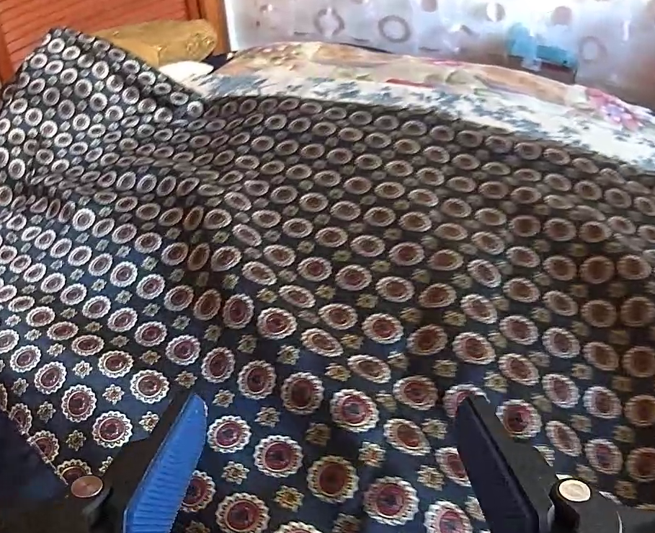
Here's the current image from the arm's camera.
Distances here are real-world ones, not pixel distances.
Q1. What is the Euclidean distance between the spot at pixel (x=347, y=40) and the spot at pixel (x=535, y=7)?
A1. That's roughly 91.2 cm.

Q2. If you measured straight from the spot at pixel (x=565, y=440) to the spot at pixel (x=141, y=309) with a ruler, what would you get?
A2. Around 19.4 cm, point to point.

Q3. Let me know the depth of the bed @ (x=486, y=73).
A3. Approximately 119.3 cm.

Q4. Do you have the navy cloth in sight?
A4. Yes.

